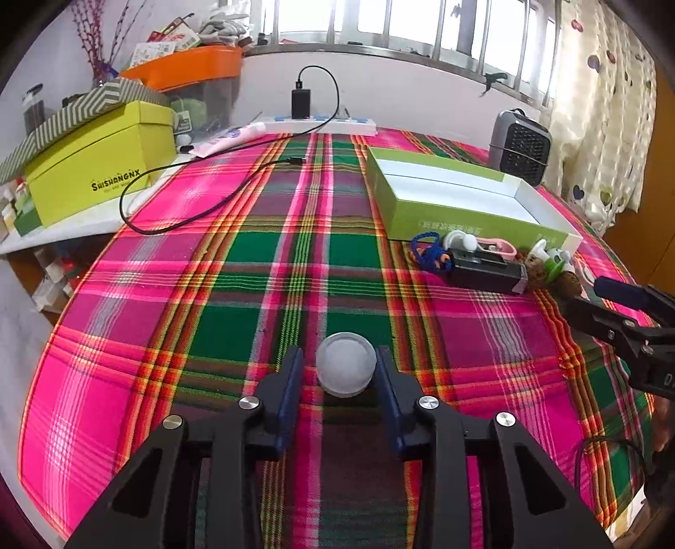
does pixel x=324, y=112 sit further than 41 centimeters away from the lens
yes
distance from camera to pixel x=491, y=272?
15.9 centimeters
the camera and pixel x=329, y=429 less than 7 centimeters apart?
no
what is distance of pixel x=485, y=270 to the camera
16.0 centimeters
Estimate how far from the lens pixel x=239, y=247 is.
18.7 centimeters
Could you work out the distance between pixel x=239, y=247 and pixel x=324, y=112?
56.5 centimeters
